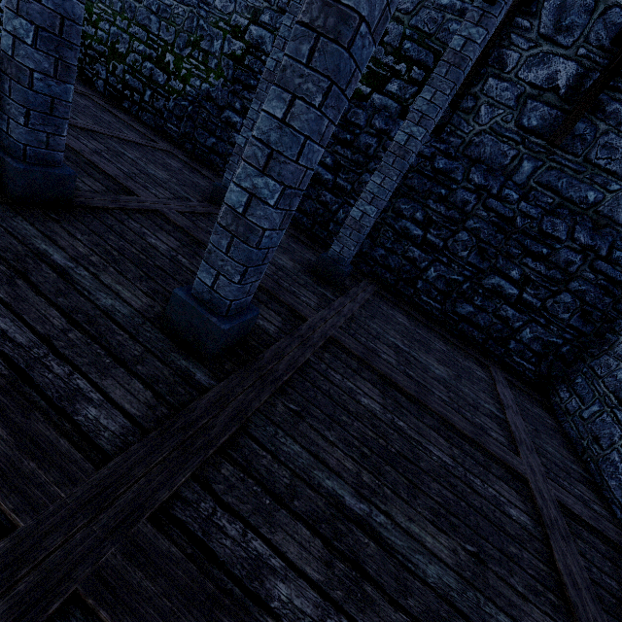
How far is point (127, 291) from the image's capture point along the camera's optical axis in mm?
2709

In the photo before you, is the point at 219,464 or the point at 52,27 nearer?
the point at 219,464

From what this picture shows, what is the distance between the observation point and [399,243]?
6805 mm

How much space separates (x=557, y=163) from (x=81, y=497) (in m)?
8.04

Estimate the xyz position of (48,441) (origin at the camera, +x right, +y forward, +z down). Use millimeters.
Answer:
(-1263, 1494, 628)

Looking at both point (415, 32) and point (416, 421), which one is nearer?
point (416, 421)

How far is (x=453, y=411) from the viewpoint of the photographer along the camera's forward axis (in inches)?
149

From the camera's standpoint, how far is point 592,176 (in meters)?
5.70

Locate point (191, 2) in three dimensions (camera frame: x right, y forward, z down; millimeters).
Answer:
(-2974, 7770, -7709)

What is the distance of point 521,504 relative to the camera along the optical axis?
2.99 m

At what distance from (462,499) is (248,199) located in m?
2.97

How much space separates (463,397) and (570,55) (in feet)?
20.4

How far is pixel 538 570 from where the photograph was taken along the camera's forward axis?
2422 millimetres

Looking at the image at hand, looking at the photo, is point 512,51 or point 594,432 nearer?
point 594,432

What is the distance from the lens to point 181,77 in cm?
838

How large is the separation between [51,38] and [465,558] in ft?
16.6

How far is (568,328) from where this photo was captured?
6.05 meters

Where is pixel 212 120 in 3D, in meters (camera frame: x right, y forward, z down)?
(-2.60, 8.20, -5.04)

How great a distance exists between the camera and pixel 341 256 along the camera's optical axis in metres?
5.29

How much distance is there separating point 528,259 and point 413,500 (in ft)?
18.4

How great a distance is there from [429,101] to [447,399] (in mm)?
4062

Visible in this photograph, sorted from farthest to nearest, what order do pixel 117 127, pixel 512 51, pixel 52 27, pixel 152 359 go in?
pixel 117 127, pixel 512 51, pixel 52 27, pixel 152 359

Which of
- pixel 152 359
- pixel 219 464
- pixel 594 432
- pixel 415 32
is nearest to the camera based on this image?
pixel 219 464
